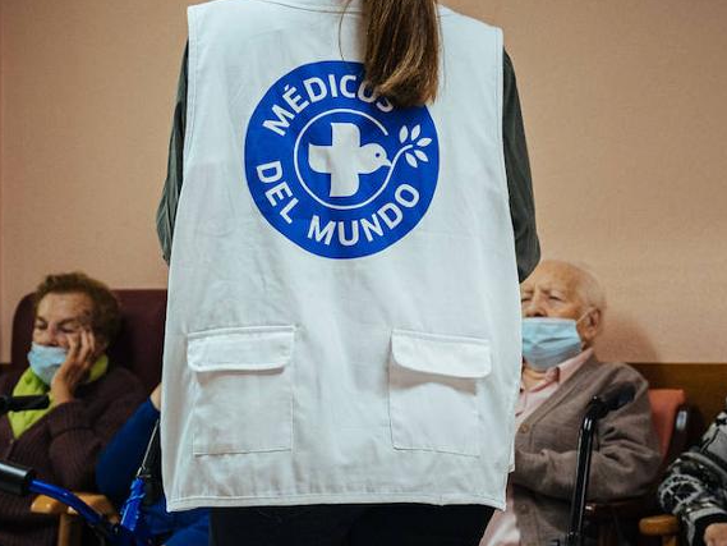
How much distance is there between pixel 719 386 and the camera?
128 inches

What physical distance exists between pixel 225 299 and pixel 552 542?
148 cm

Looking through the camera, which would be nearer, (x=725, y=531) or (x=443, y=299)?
(x=443, y=299)

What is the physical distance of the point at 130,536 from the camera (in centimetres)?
230

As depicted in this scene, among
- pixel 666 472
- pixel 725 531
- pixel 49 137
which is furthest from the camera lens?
pixel 49 137

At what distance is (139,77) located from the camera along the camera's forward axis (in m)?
4.05

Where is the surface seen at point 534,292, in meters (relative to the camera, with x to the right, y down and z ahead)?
(0.37, 0.04, 3.16)

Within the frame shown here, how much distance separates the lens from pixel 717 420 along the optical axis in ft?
9.34

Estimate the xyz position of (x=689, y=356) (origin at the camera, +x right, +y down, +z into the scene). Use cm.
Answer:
(75, 19, 332)

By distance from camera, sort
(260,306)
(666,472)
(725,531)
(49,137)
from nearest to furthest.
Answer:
(260,306), (725,531), (666,472), (49,137)

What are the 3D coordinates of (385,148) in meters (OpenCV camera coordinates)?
(0.02, -0.12, 1.43)

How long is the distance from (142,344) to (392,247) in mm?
2207

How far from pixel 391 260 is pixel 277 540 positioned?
0.29 metres

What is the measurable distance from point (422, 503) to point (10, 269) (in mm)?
3032

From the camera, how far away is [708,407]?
10.7 feet

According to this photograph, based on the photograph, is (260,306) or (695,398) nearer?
(260,306)

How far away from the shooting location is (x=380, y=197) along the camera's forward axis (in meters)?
1.41

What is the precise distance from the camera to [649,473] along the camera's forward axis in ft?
9.30

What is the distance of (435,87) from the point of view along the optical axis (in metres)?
1.43

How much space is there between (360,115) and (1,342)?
2.99 meters

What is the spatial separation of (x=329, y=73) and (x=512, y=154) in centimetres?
23

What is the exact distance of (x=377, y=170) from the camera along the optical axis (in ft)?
4.65
